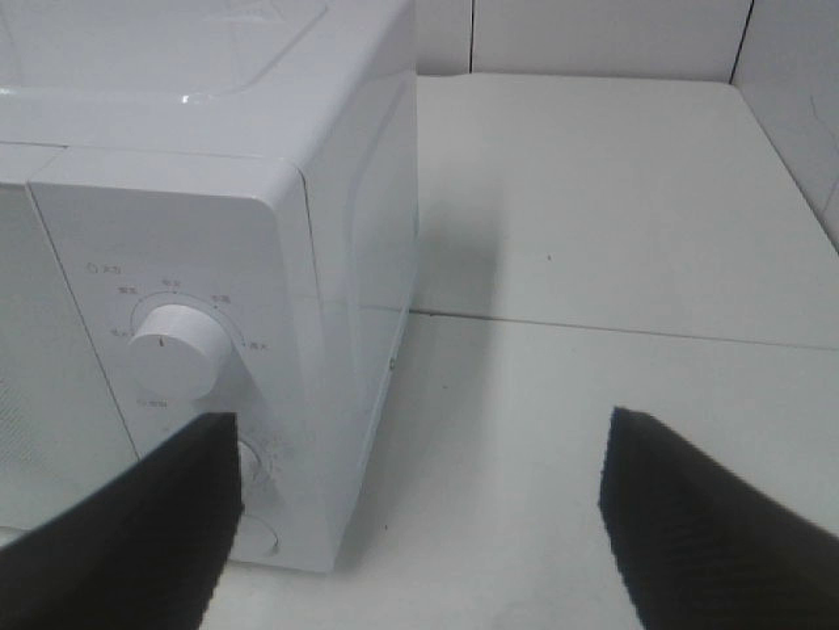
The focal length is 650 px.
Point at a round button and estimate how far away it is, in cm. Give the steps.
Position in the image: (178, 348)
Edges: (136, 331), (219, 373)
Size in the image = sqrt((219 - 136)**2 + (373 - 331)**2) = 93 px
Physical size ~ 3.5 cm
Depth = focal length * physical size / size in the image = 650 * 3.5 / 93 = 24.5 cm
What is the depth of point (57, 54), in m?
0.350
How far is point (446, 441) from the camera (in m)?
0.461
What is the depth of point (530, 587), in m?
0.376
